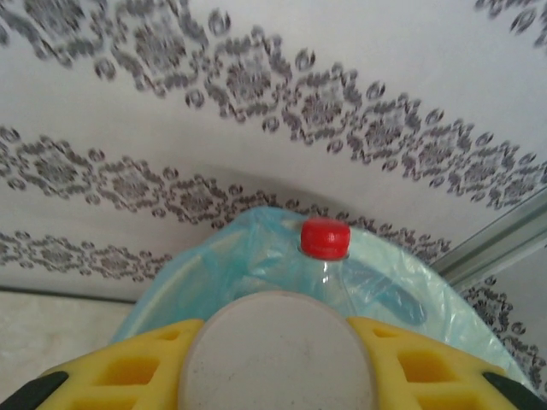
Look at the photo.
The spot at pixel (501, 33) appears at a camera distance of 220 mm.
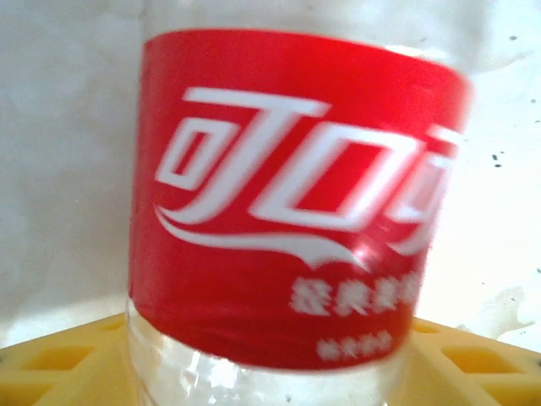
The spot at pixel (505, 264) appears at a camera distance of 136 mm.
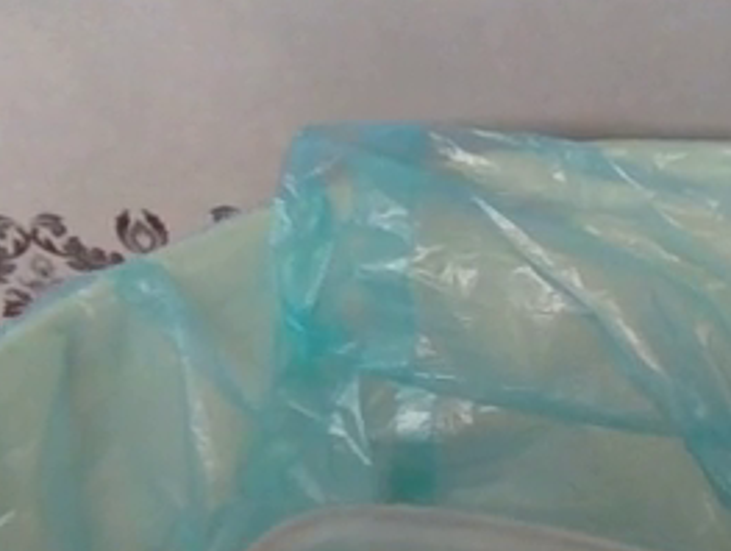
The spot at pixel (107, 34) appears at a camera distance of 275 mm.
